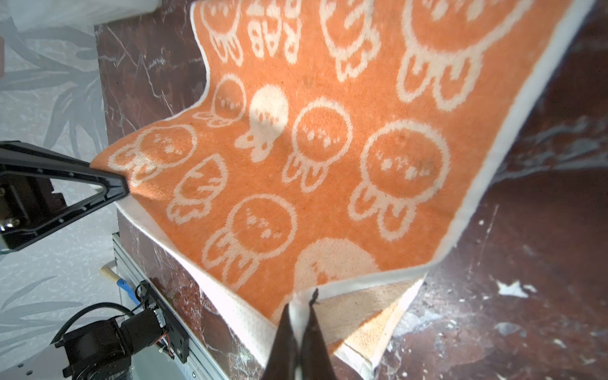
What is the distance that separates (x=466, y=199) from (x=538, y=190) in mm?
31

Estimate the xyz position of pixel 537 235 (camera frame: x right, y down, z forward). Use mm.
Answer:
(124, 21, 110)

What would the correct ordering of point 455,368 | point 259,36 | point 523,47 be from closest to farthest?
point 523,47, point 455,368, point 259,36

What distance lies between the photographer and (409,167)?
12.8 centimetres

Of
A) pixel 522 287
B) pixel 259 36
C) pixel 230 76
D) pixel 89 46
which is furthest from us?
pixel 89 46

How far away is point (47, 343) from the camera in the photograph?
0.57 metres

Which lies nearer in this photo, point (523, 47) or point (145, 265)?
point (523, 47)

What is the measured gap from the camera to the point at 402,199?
128 millimetres

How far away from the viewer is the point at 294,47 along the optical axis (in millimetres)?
160

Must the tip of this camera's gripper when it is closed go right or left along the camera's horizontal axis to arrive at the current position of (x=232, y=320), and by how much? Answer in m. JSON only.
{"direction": "left", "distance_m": 0.032}

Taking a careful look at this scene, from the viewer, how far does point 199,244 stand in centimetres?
13.7

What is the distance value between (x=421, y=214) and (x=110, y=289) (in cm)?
88.6

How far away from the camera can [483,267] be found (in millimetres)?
126

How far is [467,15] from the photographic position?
101 millimetres

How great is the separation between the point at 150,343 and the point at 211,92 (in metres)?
0.47

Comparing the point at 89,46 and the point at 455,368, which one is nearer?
the point at 455,368

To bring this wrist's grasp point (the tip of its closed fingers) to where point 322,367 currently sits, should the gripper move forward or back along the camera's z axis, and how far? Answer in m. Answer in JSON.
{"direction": "back", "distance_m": 0.033}

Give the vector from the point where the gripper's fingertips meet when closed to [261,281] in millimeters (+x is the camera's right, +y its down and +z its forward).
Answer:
(-18, -4, 22)

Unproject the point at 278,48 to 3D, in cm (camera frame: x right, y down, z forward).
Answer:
(-1.4, -10.5, 16.9)

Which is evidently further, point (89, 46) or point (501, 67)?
point (89, 46)

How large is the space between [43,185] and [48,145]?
1.596ft

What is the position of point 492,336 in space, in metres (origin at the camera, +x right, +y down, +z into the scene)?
(0.118, 0.082, 0.128)

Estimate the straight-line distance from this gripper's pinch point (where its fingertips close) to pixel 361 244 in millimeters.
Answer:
52

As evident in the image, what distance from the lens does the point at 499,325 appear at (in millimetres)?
125

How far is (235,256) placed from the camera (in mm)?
129

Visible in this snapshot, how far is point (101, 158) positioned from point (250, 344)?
0.599 feet

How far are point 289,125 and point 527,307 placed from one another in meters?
0.18
